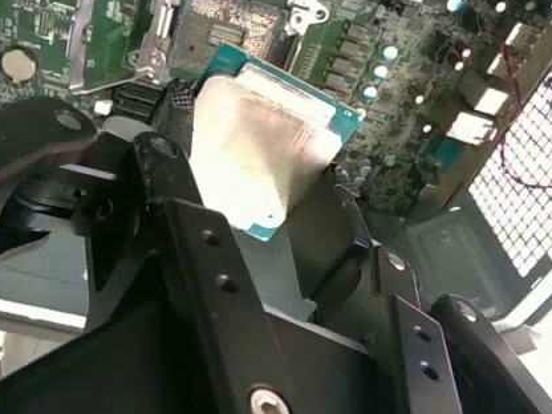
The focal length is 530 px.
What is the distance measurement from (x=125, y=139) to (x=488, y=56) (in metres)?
0.255

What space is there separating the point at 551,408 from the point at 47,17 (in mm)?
292

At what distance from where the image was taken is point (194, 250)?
0.266 ft

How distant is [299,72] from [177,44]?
0.074 meters

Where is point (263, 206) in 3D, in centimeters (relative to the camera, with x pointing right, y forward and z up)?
(-0.4, 15.8, 0.0)

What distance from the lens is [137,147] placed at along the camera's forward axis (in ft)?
0.359

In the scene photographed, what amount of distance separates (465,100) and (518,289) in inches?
4.46

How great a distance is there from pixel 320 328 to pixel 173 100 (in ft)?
0.237

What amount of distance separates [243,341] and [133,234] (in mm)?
43

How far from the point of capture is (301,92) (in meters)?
0.139

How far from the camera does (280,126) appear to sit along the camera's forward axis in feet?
0.466

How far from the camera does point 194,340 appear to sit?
0.069m

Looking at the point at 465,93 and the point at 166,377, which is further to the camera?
the point at 465,93

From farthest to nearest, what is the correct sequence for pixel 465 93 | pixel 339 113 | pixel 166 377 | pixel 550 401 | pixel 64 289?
pixel 465 93
pixel 64 289
pixel 339 113
pixel 550 401
pixel 166 377

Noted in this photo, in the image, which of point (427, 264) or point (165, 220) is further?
point (427, 264)

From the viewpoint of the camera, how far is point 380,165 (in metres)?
0.362

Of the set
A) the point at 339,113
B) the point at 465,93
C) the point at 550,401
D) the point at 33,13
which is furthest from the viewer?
the point at 465,93

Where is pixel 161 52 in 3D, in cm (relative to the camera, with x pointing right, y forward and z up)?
(-6.6, 29.4, 8.9)

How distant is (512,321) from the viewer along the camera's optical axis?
0.853 ft

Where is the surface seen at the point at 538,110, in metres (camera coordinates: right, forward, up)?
(0.136, 0.289, 0.051)

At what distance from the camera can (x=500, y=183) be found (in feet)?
1.000

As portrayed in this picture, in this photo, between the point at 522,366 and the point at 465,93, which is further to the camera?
the point at 465,93

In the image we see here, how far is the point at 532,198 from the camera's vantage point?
28.0cm
